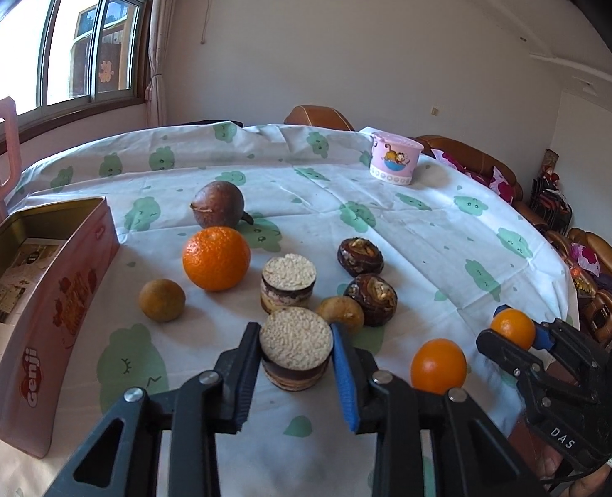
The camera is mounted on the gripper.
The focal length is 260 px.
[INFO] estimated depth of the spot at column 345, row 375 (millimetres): 80
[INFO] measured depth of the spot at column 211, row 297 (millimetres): 157
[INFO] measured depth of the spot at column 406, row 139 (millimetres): 456
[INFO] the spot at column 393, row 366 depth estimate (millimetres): 132
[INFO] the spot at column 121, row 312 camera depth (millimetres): 130
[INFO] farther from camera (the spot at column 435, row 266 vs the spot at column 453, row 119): spot at column 453, row 119
